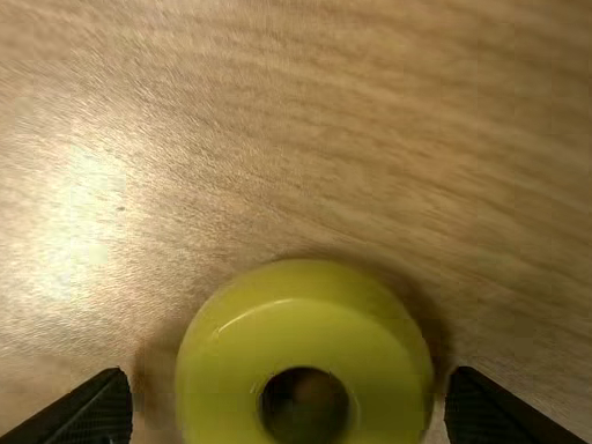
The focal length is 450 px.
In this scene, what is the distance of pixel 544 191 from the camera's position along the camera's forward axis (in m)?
0.09

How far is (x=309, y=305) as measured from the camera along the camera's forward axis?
74 mm

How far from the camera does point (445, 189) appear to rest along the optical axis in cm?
9.0

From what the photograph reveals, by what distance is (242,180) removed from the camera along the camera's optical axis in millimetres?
90

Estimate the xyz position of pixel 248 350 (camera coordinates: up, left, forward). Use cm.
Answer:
(-2.2, 0.8, 7.6)

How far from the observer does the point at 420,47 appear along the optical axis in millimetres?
85

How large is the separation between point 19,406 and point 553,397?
4.71 inches

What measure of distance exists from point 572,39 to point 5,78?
0.11 m

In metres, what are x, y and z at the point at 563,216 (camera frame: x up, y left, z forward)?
(0.001, -0.053, 0.090)

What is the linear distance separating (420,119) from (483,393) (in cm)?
5.1

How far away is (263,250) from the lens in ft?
0.30

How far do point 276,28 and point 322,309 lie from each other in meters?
0.05

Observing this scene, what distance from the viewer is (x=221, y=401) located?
3.05 inches

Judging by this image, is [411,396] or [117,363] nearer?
[411,396]

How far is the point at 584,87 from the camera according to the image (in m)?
0.09

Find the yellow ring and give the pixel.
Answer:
(399,379)
